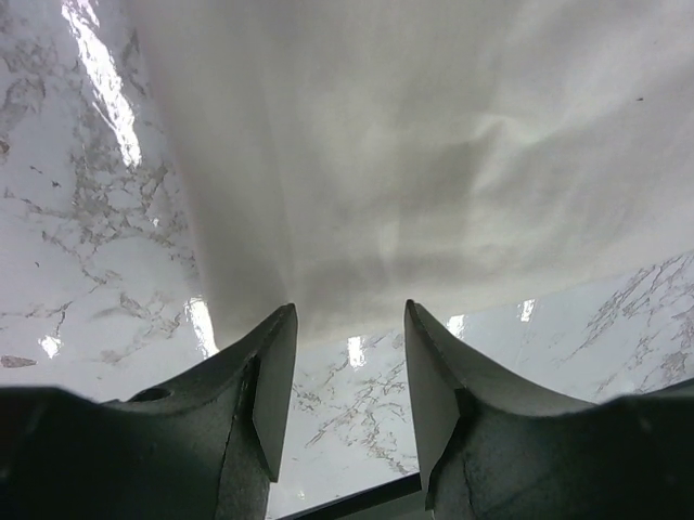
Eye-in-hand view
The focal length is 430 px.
If you measured straight from the surface at (604, 66) to the surface at (130, 348) with a ruler, what would you get (cm)? Answer: 20.8 cm
what depth is the surface at (604, 66) at
Measure in cm. Answer: 14.8 cm
Please estimate how far the surface at (473, 116) lies from the surface at (484, 231). Measure in cm. Answer: 4.7 cm
